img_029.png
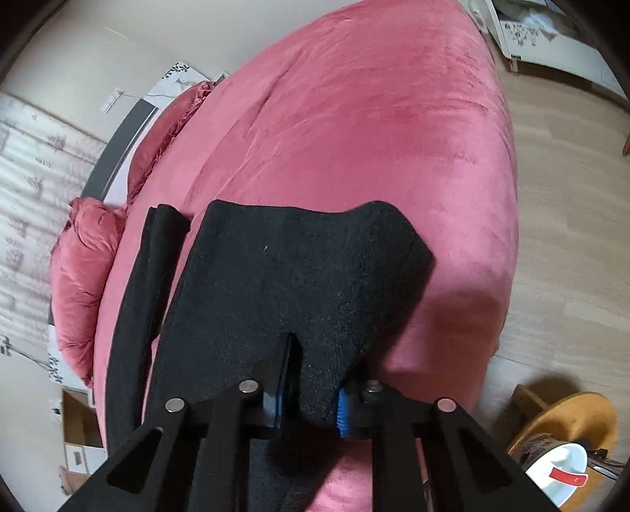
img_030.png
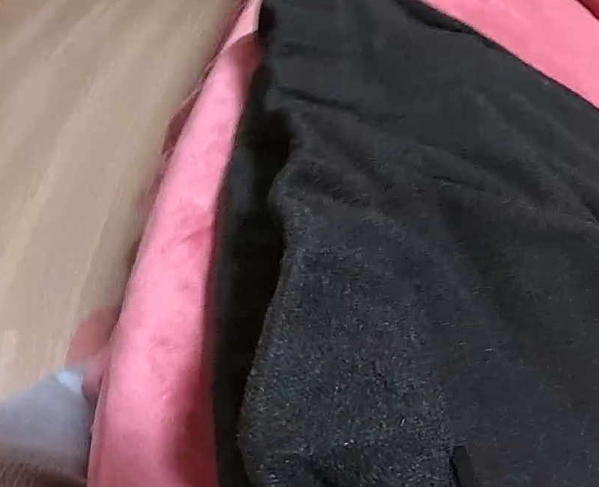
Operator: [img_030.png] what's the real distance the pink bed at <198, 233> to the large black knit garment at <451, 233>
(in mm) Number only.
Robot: 110
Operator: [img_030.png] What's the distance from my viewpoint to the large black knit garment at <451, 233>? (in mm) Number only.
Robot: 195
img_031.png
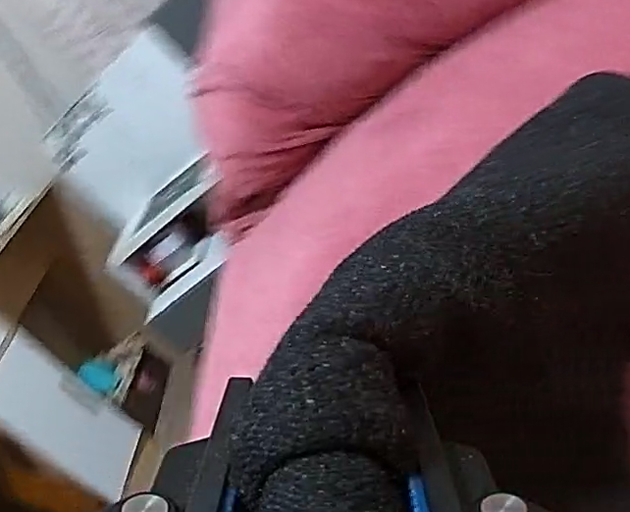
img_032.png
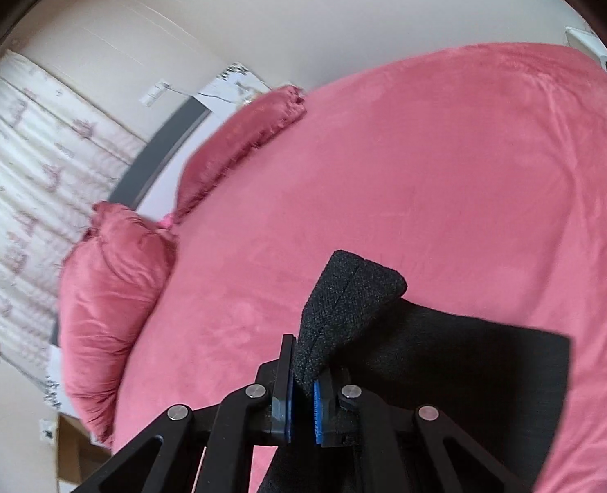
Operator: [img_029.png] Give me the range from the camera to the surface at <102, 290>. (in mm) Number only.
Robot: 943
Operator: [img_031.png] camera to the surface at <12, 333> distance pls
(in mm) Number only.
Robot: 1521
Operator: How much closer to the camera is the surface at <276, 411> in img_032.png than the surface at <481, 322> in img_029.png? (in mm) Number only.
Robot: 25
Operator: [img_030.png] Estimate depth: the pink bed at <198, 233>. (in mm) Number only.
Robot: 194
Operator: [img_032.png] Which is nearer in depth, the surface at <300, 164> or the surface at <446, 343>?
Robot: surface at <446, 343>
